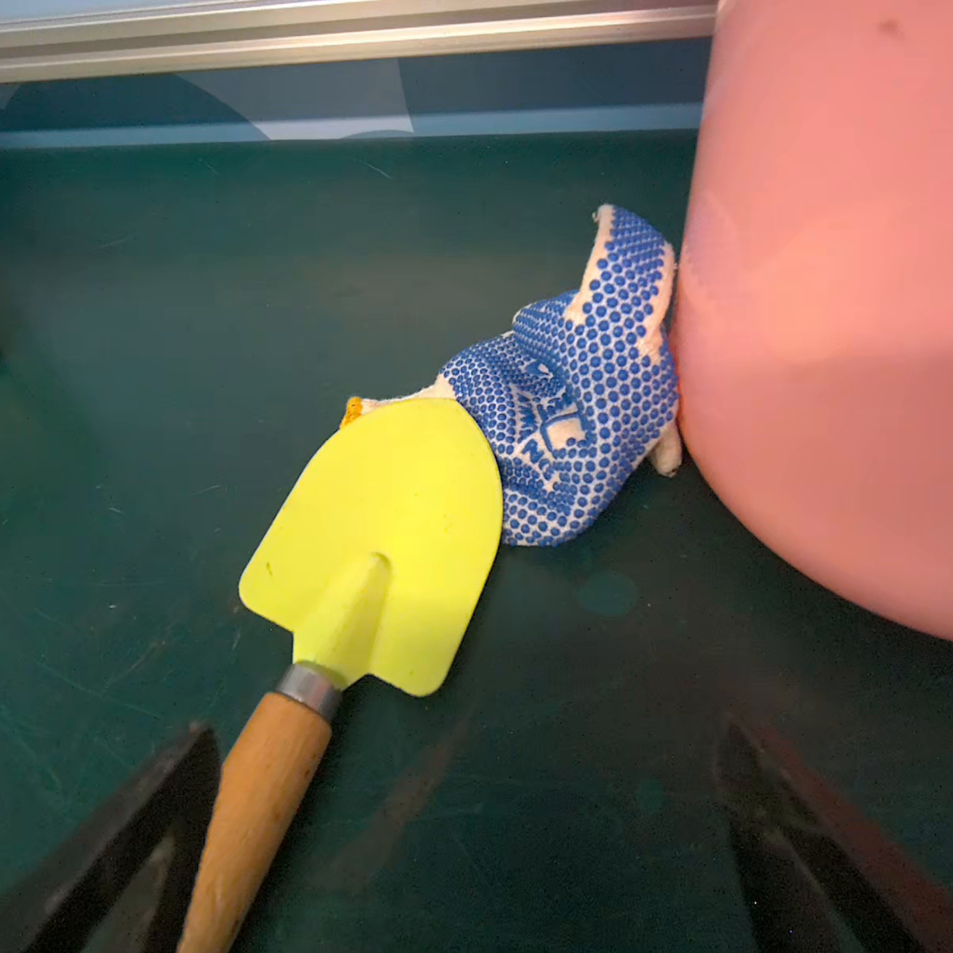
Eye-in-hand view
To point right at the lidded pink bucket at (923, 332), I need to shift 3.5 in right and 2.4 in up.
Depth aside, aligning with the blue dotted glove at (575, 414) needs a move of 1.5 in right and 0.7 in up.
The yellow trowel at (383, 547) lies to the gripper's left.
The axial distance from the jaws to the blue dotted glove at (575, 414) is 4.3 in.
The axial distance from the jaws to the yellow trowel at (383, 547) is 3.4 in.
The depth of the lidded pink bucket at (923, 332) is 4.1 in.
